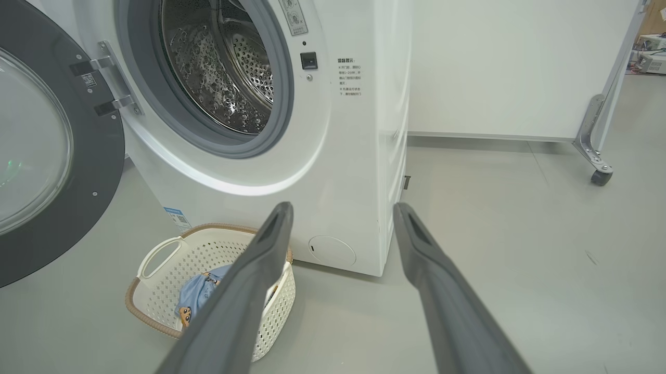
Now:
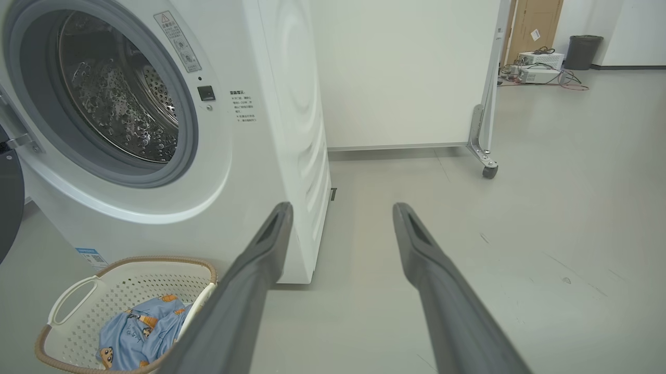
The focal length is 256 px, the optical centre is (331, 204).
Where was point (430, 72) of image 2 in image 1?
[543, 51]
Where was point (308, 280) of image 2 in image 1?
[379, 273]
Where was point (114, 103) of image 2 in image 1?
[205, 71]
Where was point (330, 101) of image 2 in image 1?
[416, 79]
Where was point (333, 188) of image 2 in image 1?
[406, 176]
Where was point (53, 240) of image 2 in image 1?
[143, 196]
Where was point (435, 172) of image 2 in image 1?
[529, 170]
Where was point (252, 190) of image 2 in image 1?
[340, 172]
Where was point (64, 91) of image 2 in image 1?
[165, 55]
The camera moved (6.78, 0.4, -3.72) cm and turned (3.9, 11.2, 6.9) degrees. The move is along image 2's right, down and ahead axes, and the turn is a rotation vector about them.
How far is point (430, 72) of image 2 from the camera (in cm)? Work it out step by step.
In image 1: (543, 51)
Lens distortion: too large to triangulate
Depth ≈ 92.7 cm
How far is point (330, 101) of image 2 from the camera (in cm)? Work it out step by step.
In image 1: (416, 79)
Lens distortion: small
Corrected for the turn = (416, 79) rotated by (-3.9, -11.2, -6.9) degrees = (348, 98)
Disparity in x = 348 - 330 = 18 px
Pixels from centre = 348 - 331 = 17 px
Depth = (focal length * move right - pixels from centre * move ahead) / disparity = (256 * 6.78 - 17 * (-3.72)) / 18 = (1735.68 - (-63.24)) / 18 = 1798.92 / 18 = 99.9 cm
